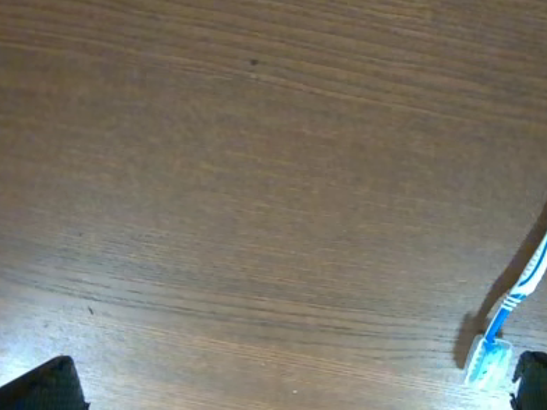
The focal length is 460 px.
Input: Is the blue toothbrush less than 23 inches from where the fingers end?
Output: yes
